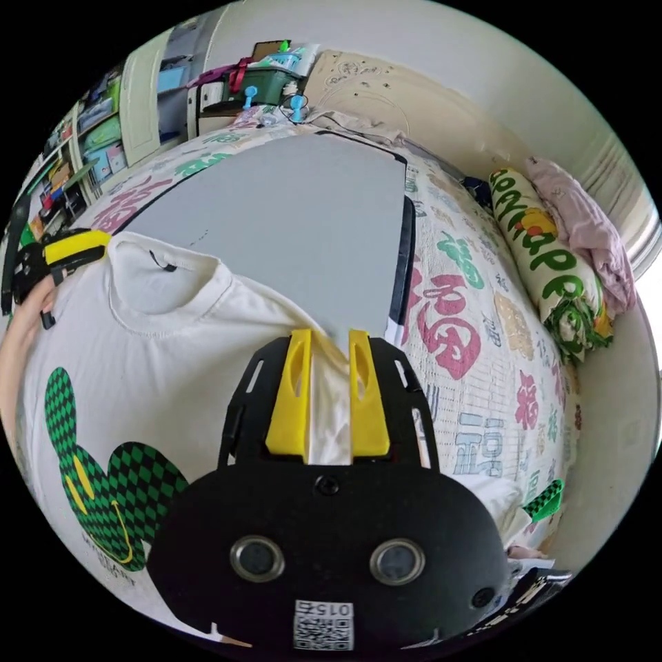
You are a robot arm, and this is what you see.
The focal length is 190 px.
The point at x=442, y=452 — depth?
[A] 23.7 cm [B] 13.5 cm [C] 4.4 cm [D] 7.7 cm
A
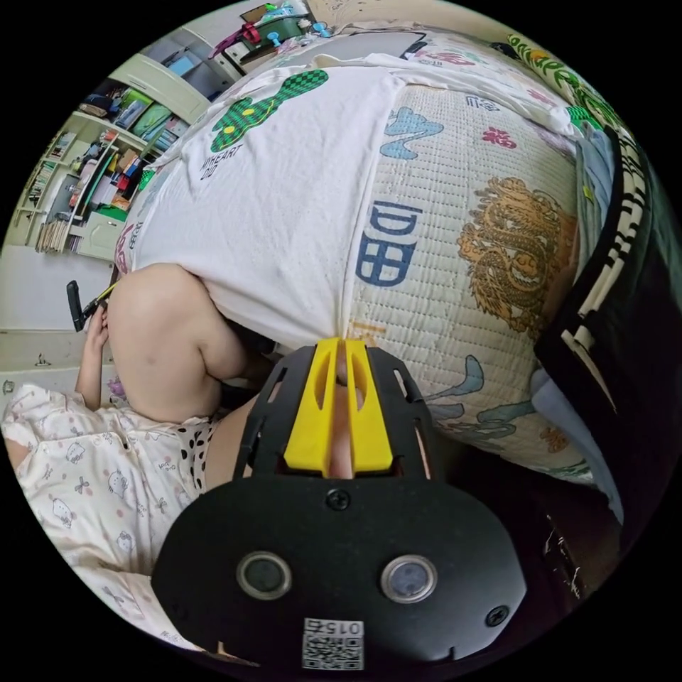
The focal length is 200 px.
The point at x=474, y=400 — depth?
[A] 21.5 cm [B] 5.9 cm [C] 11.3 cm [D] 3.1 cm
A
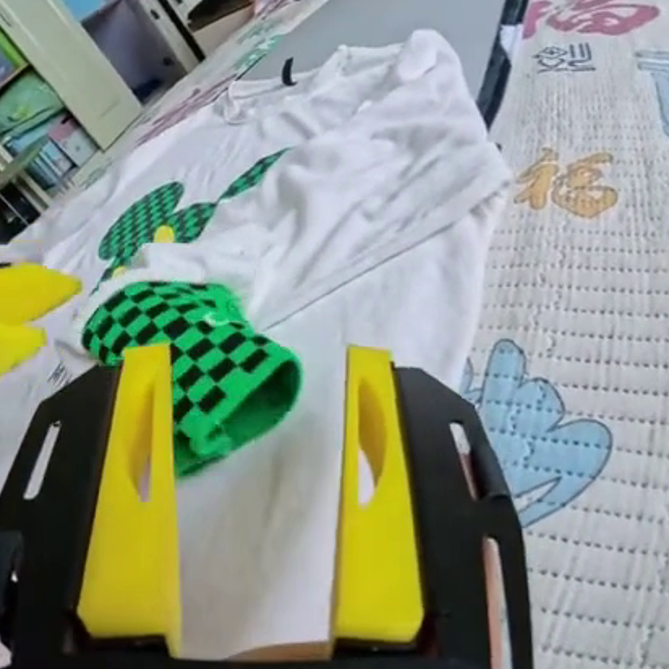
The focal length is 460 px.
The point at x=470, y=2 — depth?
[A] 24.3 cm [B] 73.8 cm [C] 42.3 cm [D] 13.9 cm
B
